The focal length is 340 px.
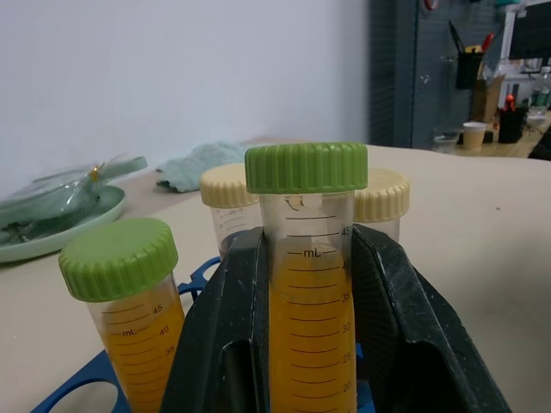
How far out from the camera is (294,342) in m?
0.10

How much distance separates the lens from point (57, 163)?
0.53m

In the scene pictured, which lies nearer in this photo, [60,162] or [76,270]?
[76,270]

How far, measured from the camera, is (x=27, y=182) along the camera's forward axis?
0.50 metres

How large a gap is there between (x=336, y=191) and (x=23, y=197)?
410 millimetres

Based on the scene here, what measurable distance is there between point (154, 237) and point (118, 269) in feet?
0.05

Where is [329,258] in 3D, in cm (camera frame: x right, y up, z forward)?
(1.4, -1.3, 8.8)

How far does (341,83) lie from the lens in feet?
3.52

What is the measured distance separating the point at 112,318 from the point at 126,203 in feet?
1.38

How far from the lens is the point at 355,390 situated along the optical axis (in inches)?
4.16

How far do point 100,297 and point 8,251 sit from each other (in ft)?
1.08

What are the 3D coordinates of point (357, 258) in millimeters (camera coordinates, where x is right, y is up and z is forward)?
(21, -13, 88)

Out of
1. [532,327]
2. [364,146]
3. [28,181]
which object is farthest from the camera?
[28,181]

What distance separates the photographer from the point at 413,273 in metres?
0.07

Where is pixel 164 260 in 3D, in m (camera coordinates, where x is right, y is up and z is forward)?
(-0.038, -0.018, 0.113)

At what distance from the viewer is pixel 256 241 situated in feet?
0.29

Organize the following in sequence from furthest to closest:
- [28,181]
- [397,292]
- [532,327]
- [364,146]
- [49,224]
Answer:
[28,181] → [49,224] → [532,327] → [364,146] → [397,292]

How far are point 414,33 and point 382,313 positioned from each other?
4.143 ft

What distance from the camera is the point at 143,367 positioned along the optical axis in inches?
4.77

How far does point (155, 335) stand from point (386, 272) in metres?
0.09

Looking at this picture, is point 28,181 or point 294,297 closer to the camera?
point 294,297

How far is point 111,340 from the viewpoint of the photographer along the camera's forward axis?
0.12 metres

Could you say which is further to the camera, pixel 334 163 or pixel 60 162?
pixel 60 162
